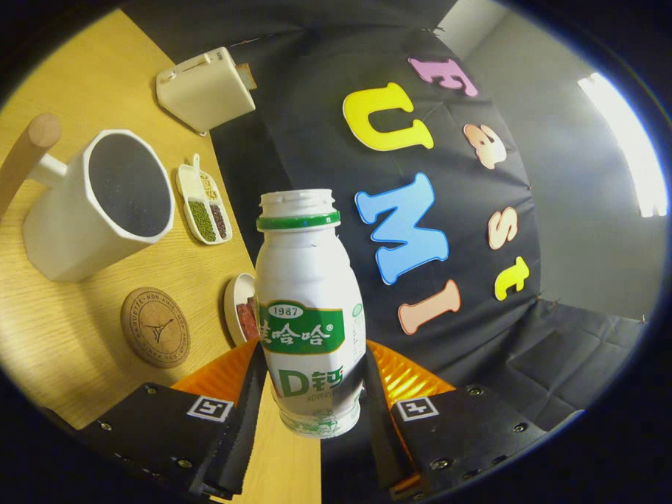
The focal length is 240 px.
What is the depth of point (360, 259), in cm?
81.1
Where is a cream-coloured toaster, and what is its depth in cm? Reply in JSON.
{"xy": [206, 89], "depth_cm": 34.0}
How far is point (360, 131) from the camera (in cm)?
76.1
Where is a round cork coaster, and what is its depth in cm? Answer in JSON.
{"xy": [156, 327], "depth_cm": 18.6}
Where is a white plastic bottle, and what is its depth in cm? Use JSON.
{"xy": [309, 304], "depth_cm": 9.5}
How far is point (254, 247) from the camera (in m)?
0.781
